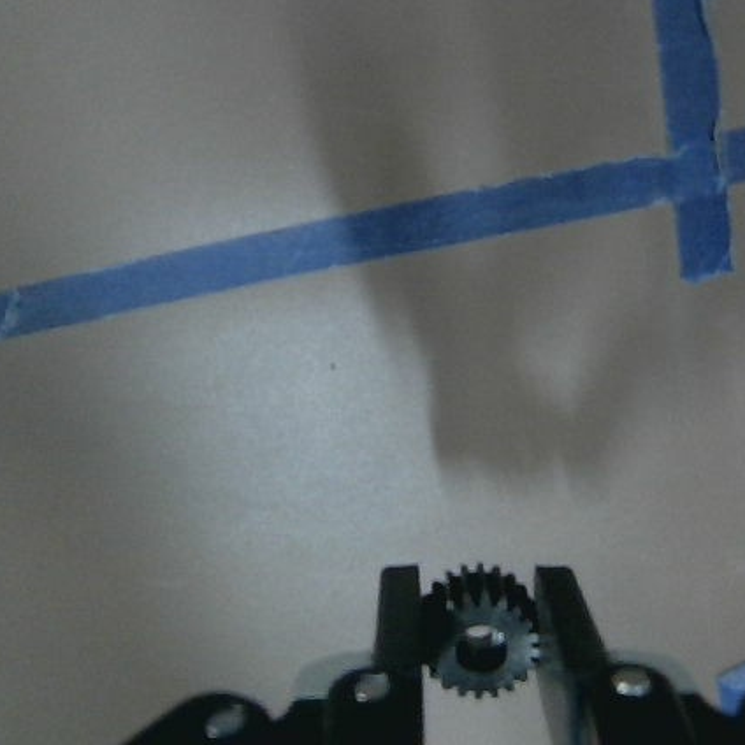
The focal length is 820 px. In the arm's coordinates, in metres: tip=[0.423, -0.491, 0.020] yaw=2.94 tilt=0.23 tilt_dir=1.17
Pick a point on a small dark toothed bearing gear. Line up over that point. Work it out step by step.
Small dark toothed bearing gear: pixel (484, 649)
Going straight down, the gripper lands at: (476, 617)
Offset right in the picture ≈ 0.001 m
Offset up in the picture ≈ -0.001 m
Picture right, in the arm's axes = (cos(yaw), sin(yaw)) = (cos(2.94), sin(2.94)) = (-0.980, 0.200)
Picture up, in the arm's axes = (-sin(yaw), cos(yaw)) = (-0.200, -0.980)
Move = offset right × picture right + offset up × picture up = 0.001 × (-0.980, 0.200) + (-0.001) × (-0.200, -0.980) = (-0.001, 0.001) m
Target = tip + move = (0.423, -0.491) + (-0.001, 0.001) = (0.422, -0.490) m
Length of the move = √((-0.001)² + 0.001²) = 0.001 m
Already lined up (within 0.02 m)? 0.001 < 0.02, so yes
